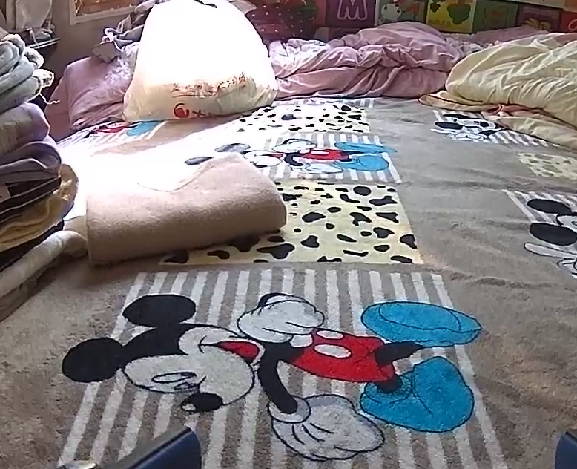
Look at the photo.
**Is it more than 0.5 m from the camera to pixel [547, 106]? Format: JSON**
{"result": true}

**Depth-wise, which is further back, pixel [78, 53] or pixel [503, 297]? Format: JSON**
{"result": "pixel [78, 53]"}

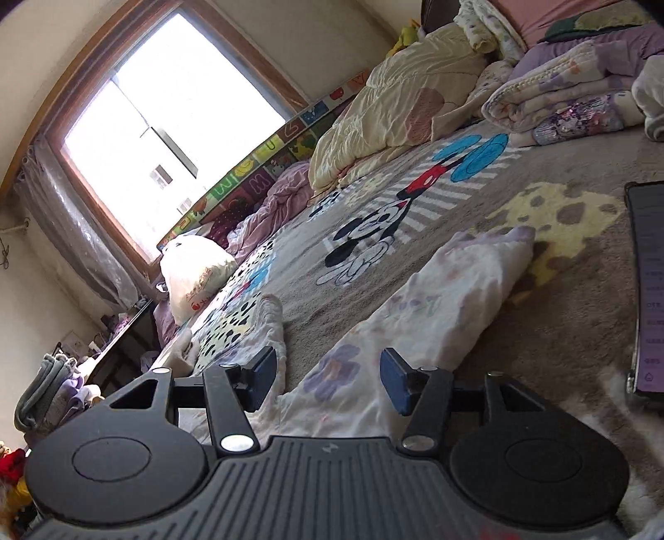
**Is it more than 0.26 m from the camera to pixel [566, 399]? Format: JSON**
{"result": false}

**Depth-wise, which is further back, pixel [408, 289] or pixel [216, 131]? Format: JSON**
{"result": "pixel [216, 131]"}

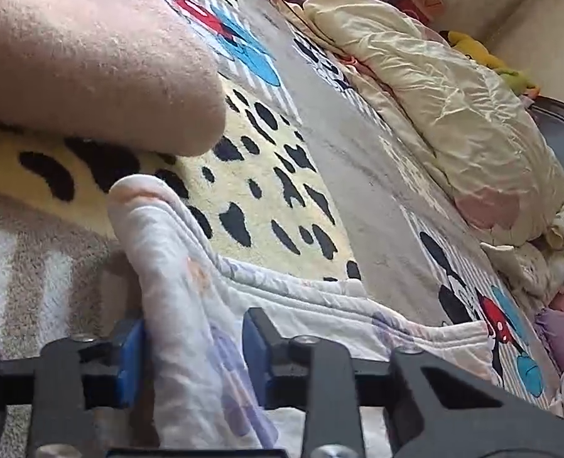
**Is it more than 0.4 m from the camera to pixel [121, 130]? Format: JSON**
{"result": false}

**Depth-wise, which is further back, pixel [4, 286] or pixel [332, 21]? Format: JSON**
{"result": "pixel [332, 21]"}

